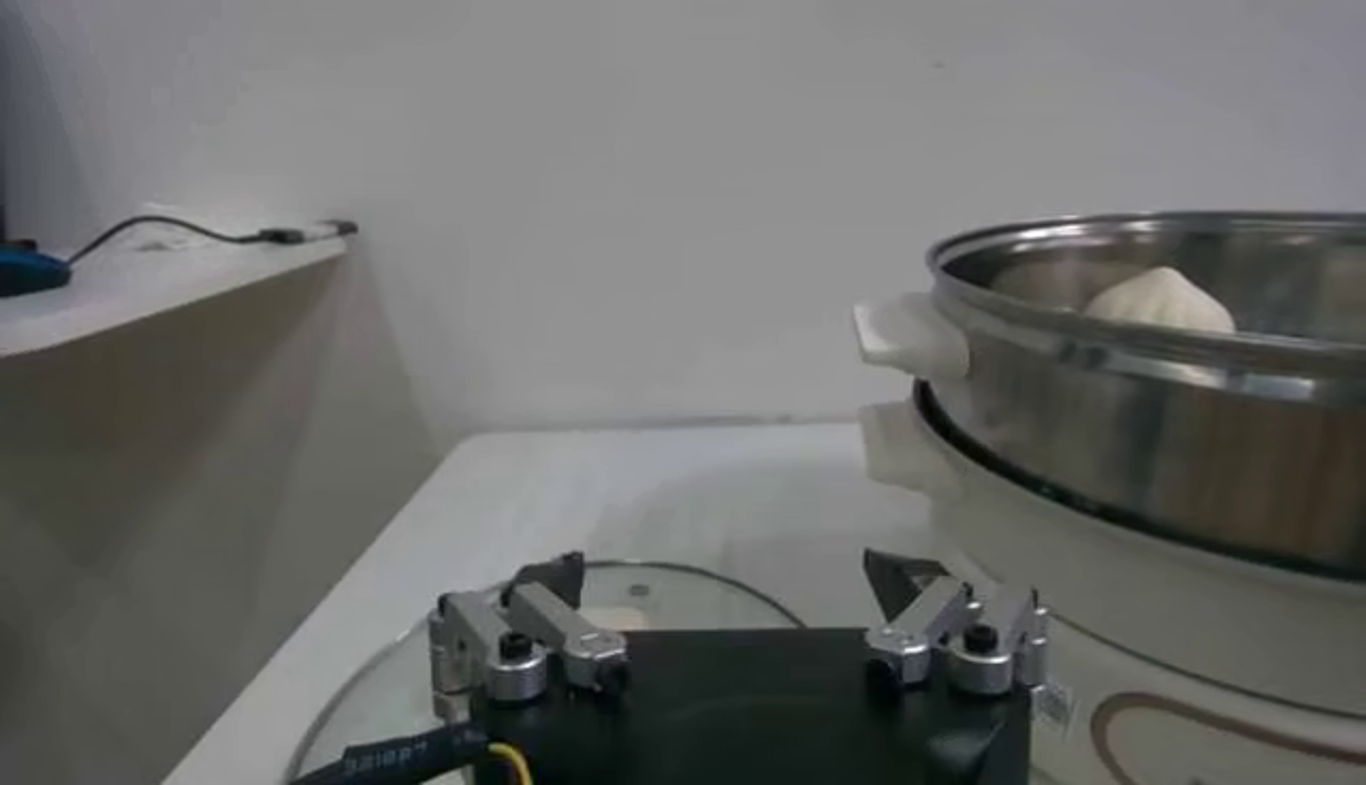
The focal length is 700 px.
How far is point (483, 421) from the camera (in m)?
0.745
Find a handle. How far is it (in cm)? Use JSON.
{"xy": [912, 342], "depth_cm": 31.0}
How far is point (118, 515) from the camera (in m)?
0.827
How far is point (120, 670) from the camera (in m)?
0.920
